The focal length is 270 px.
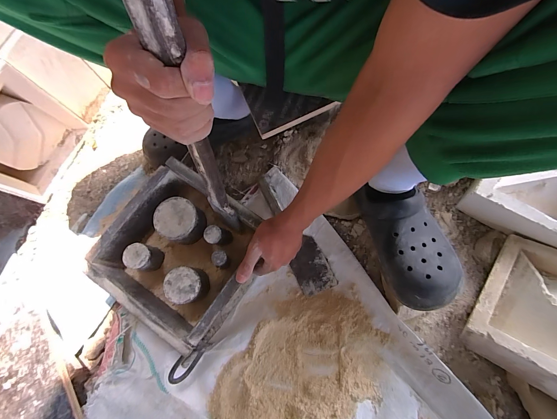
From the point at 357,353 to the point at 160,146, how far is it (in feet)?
1.830

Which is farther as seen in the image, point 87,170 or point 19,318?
point 87,170

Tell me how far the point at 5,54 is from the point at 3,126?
0.400ft

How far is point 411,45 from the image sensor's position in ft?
0.549

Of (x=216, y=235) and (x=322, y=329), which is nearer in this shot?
(x=216, y=235)

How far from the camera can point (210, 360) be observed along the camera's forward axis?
0.498 metres

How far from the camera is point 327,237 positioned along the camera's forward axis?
0.540m

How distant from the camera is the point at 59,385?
1.478 ft

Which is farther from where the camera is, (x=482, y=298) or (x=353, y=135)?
(x=482, y=298)

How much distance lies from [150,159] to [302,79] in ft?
1.206

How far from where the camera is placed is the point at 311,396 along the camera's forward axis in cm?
46.4

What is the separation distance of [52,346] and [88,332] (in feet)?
0.183

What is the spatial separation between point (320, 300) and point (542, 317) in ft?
1.142

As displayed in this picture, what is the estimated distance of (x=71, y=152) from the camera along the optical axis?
614 mm

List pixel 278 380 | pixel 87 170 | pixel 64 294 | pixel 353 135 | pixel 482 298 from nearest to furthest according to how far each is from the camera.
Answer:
pixel 353 135, pixel 482 298, pixel 278 380, pixel 64 294, pixel 87 170

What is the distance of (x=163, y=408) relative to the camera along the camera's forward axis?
1.513ft

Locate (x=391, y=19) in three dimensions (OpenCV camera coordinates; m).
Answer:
(0.075, -0.126, 0.177)

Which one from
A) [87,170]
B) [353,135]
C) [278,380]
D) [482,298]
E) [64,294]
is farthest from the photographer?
[87,170]

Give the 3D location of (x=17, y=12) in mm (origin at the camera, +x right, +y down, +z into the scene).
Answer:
(-293, -222, 305)

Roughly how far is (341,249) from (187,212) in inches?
11.54

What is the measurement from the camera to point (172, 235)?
452 mm

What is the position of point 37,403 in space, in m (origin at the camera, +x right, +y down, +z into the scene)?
(-0.390, 0.314, 0.439)

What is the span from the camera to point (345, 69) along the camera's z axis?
0.324 m
